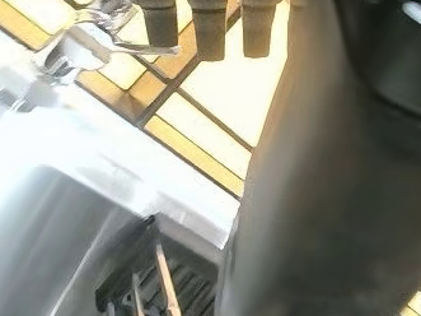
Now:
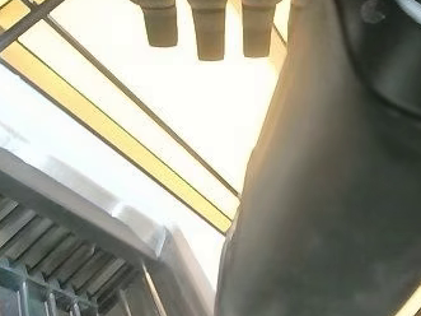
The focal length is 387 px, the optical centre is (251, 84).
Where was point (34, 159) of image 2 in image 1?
[186, 221]
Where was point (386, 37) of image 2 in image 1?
on the gripper
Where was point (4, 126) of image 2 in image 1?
[160, 193]
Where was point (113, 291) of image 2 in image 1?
out of view
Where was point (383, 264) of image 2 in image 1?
on the gripper
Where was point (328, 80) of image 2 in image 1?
on the gripper
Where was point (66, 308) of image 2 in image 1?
out of view
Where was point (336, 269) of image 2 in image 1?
on the gripper
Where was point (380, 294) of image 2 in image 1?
on the gripper
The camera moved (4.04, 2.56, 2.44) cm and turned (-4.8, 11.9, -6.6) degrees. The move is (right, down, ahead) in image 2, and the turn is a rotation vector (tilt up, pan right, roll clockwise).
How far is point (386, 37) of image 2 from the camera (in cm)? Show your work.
Same point in image 1: it moves with the camera, so can't triangulate
Estimated depth: about 5.0 cm
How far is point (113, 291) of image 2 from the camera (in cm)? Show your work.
Same point in image 1: out of view, so can't triangulate
Estimated depth: about 42.6 cm
